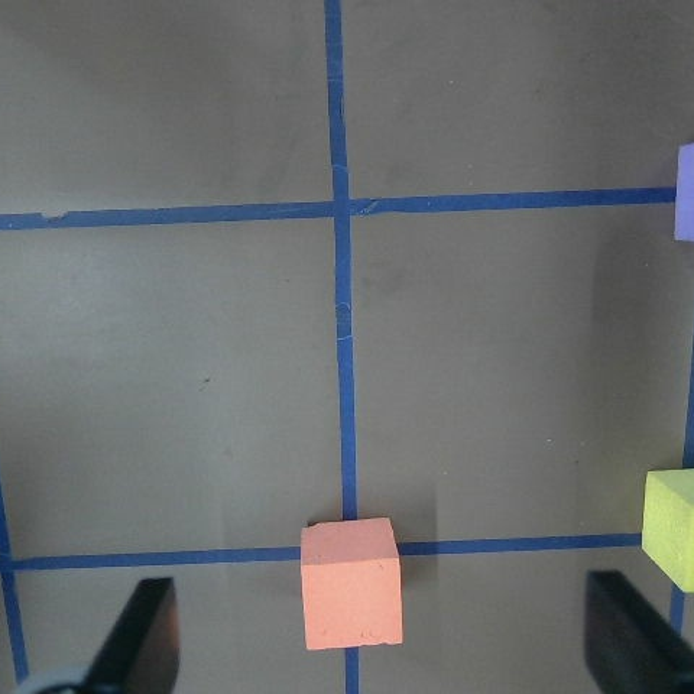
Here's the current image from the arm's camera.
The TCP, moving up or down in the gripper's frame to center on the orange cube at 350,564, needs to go 0.10 m down.
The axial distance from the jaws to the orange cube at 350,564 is 0.25 m.
